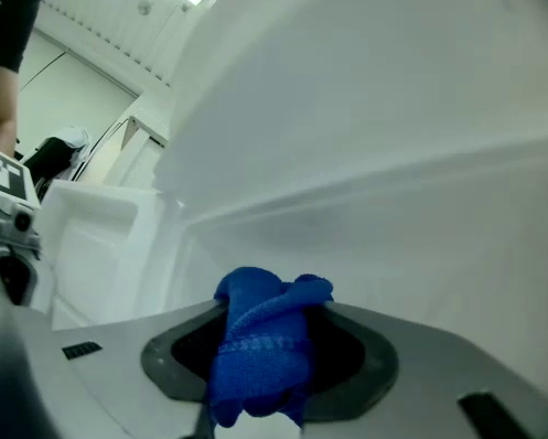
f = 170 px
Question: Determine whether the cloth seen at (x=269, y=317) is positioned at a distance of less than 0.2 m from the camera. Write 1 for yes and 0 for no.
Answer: 1

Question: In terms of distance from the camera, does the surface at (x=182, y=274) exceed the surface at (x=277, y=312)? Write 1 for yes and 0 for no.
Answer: 1

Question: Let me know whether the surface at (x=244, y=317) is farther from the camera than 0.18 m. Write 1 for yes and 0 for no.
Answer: 0

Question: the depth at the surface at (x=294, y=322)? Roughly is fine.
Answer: 0.08 m from the camera.

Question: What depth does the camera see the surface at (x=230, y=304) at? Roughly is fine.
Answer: That's 0.09 m.

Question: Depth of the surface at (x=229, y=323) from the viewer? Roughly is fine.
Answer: Estimated at 0.08 m.

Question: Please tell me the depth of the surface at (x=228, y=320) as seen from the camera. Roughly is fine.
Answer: It's 0.08 m away.

